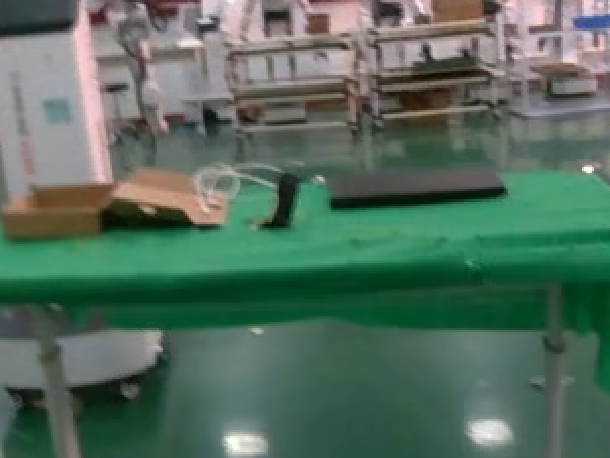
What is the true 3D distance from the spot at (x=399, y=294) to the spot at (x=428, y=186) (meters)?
0.4
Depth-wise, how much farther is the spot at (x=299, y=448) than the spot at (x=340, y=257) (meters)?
0.9
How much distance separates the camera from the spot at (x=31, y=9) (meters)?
2.3
